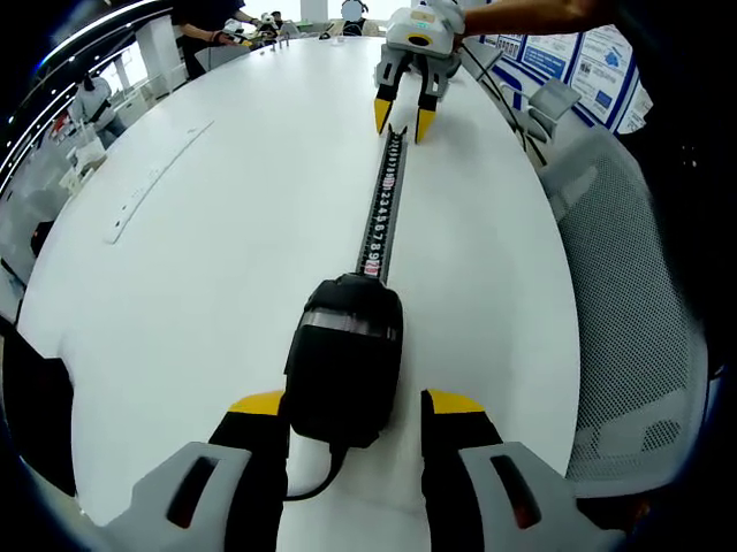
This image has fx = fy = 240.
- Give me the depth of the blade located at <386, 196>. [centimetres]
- Approximately 23.8 cm.
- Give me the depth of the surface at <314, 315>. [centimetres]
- Approximately 9.2 cm.
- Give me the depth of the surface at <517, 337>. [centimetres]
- Approximately 18.6 cm.
